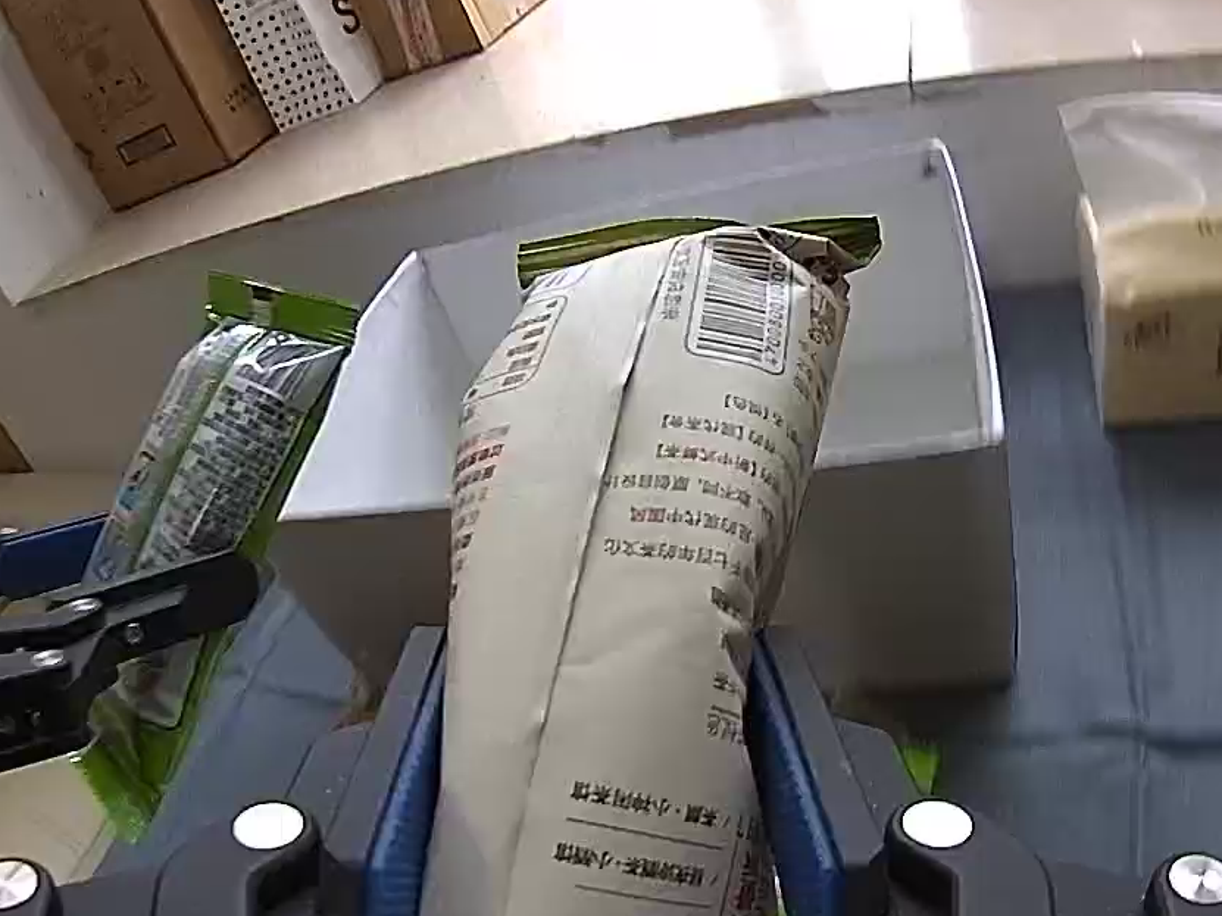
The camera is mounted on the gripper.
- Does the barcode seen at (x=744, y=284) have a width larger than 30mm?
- No.
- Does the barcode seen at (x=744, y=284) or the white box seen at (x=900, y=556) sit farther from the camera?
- The white box.
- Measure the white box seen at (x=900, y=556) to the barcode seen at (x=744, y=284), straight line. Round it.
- 7in.
